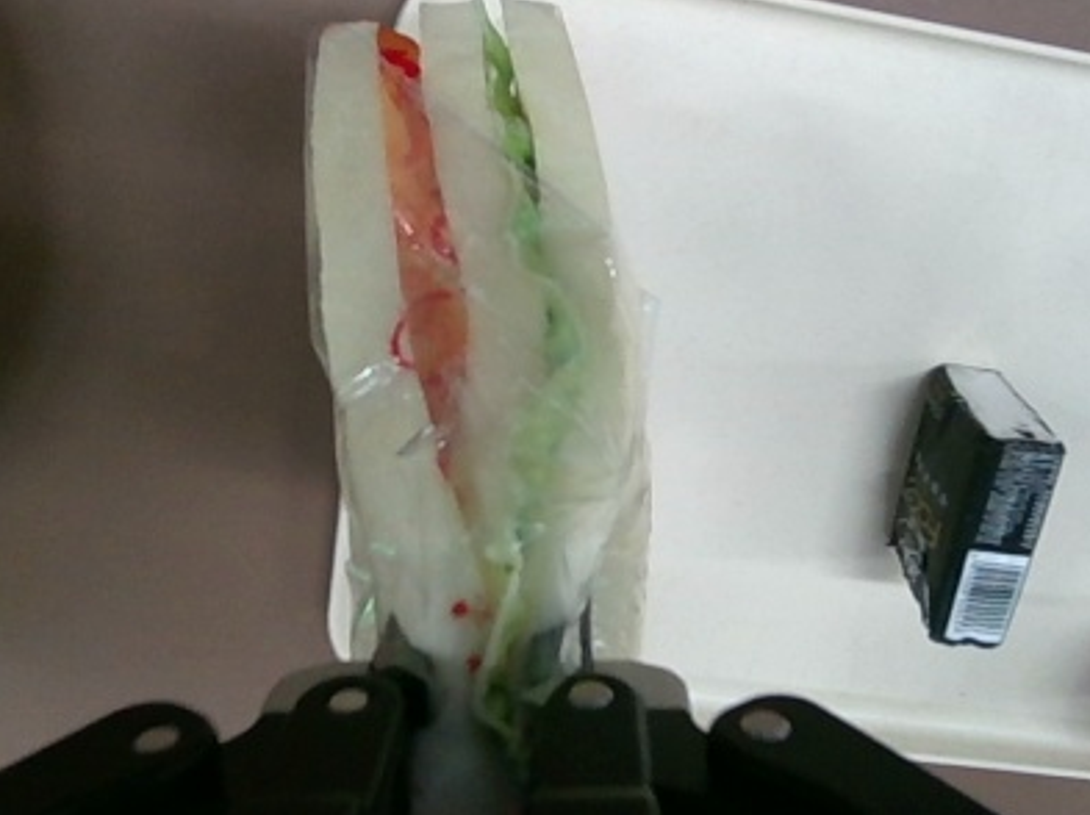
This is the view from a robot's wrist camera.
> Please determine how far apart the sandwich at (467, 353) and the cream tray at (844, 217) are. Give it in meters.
Around 0.227 meters
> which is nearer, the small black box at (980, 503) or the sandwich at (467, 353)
The sandwich
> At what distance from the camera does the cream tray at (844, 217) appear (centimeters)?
Around 34.6 centimeters
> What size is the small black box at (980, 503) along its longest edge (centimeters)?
Around 8.5 centimeters
